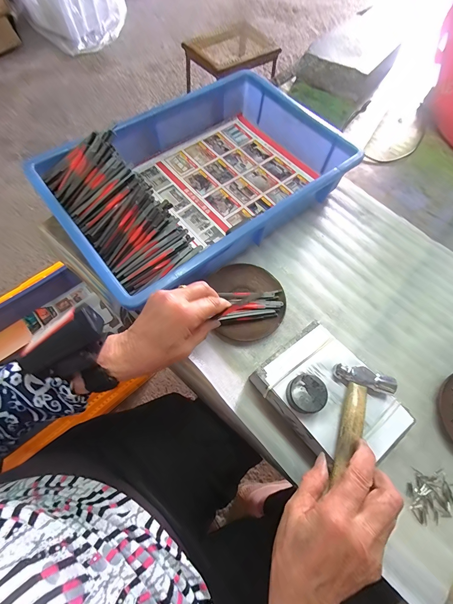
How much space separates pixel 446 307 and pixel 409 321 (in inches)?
2.72

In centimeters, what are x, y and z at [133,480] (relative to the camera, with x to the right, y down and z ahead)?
(-12.3, 23.6, 37.1)

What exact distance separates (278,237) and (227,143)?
0.236 metres

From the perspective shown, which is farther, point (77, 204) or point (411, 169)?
point (411, 169)

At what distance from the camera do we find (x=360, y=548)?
0.207 meters

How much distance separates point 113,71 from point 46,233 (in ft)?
5.138

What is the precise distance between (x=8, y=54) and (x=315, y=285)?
6.768 feet

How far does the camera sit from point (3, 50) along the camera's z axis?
1.507 meters

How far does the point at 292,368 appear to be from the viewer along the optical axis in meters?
0.312

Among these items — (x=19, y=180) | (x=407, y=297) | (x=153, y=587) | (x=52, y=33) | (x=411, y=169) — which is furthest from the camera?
(x=52, y=33)

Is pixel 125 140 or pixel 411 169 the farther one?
pixel 411 169

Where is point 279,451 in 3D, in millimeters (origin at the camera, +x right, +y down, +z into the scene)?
(60, 170, 320)

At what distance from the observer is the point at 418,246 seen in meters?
0.463

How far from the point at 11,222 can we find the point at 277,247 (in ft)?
3.760

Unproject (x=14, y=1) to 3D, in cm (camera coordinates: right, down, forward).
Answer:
(-112.2, -159.1, 148.6)

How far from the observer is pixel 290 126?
0.514 m

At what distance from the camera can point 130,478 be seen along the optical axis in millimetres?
371

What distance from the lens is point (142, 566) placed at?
0.235 m

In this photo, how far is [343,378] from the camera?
0.986 ft

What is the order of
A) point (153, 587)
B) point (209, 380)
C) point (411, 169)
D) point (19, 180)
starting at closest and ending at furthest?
1. point (153, 587)
2. point (209, 380)
3. point (411, 169)
4. point (19, 180)

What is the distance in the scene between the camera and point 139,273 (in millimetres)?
375

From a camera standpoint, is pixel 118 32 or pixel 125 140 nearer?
pixel 125 140

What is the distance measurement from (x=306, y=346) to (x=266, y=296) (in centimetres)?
9.8
